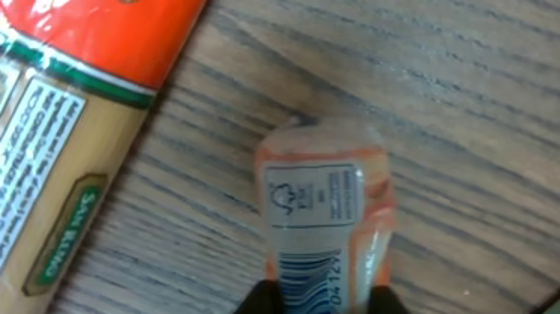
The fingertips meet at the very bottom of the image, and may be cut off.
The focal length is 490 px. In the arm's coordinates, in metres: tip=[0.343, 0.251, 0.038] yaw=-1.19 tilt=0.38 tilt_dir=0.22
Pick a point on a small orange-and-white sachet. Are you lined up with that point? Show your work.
Small orange-and-white sachet: at (322, 208)
Where the gripper would land: (324, 309)
Offset right in the picture: about -0.001 m
Offset up in the picture: about 0.021 m
Picture right, in the arm's axes = (cos(yaw), sin(yaw)) = (cos(-1.19), sin(-1.19)) = (0.372, -0.928)
Picture up, in the arm's axes = (-sin(yaw), cos(yaw)) = (0.928, 0.372)
Move = offset right * picture right + offset up * picture up = -0.001 * (0.372, -0.928) + 0.021 * (0.928, 0.372) = (0.019, 0.009) m
Target = tip + move = (0.343, 0.251) + (0.019, 0.009) = (0.362, 0.260) m
Distance to move = sqrt(0.019^2 + 0.009^2) = 0.021 m
Lined up (within 0.02 m)? 0.021 >= 0.02, so no
